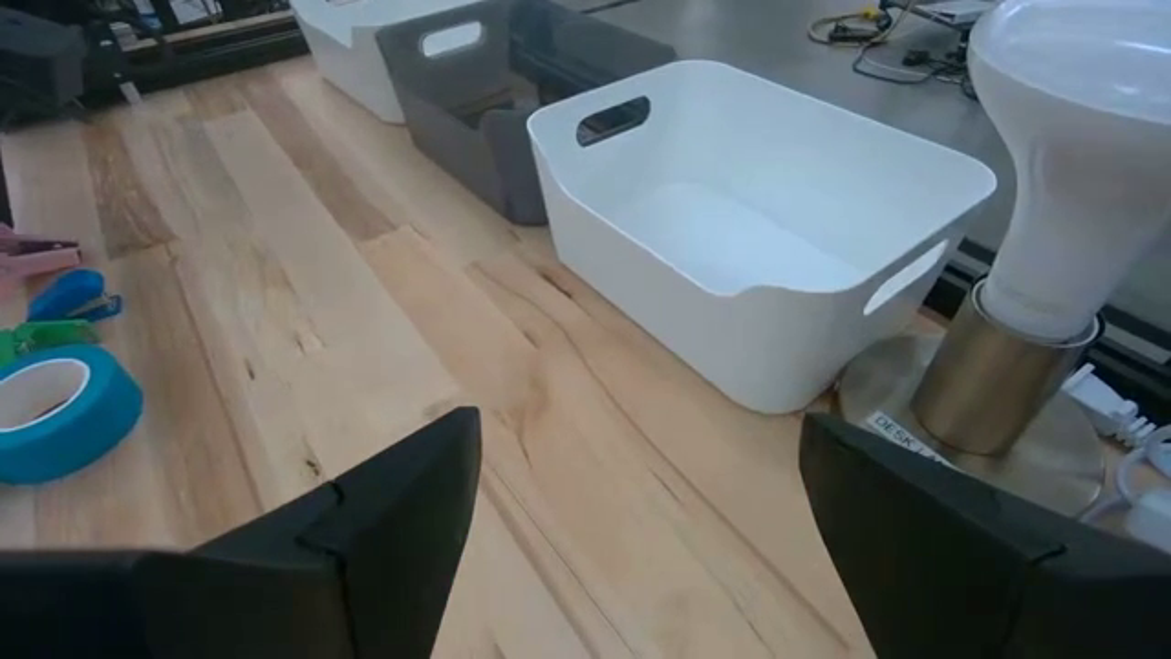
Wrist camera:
Please tell me whether the white bin or the lamp bulb is farther from the camera.
Options: the white bin | the lamp bulb
the white bin

Hey, how wide's the white bin?
Options: 8.1 inches | 5.6 inches
8.1 inches

